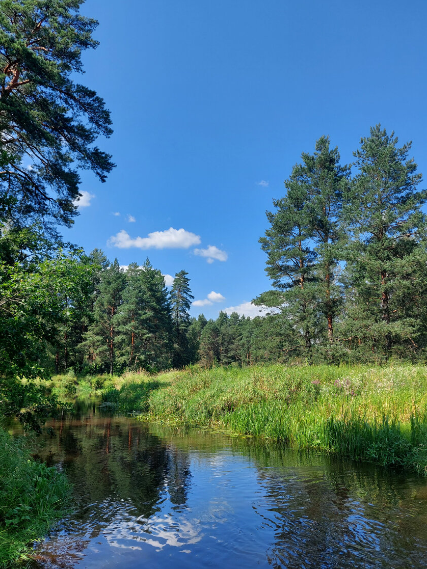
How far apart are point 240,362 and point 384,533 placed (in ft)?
240

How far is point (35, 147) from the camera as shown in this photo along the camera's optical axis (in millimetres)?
12993

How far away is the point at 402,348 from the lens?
23.1m

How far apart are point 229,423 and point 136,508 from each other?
7.91 m

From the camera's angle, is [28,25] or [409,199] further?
[409,199]

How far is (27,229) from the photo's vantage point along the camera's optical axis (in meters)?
9.18

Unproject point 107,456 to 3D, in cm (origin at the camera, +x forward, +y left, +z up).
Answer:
(915, 290, -470)

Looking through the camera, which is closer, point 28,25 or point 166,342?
point 28,25

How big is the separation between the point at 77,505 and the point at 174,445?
527cm

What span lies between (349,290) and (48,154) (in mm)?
23205

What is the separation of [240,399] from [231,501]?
782 centimetres

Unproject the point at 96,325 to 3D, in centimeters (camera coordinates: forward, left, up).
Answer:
(4525, 1567, -547)

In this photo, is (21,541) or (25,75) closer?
(21,541)

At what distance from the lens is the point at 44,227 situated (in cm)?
1363

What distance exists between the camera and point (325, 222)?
1155 inches

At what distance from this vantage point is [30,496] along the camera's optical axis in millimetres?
4993

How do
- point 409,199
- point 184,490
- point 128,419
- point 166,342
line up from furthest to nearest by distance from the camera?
point 166,342 > point 409,199 > point 128,419 > point 184,490

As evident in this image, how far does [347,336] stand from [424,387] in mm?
14783

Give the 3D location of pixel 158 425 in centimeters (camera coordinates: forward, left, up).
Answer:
(1512, 246, -634)

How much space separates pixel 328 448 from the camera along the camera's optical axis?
8.92 m

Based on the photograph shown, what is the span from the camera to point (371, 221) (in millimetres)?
24335

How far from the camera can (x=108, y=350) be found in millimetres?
44305

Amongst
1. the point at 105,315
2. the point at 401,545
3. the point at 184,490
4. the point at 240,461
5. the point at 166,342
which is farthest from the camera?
the point at 166,342
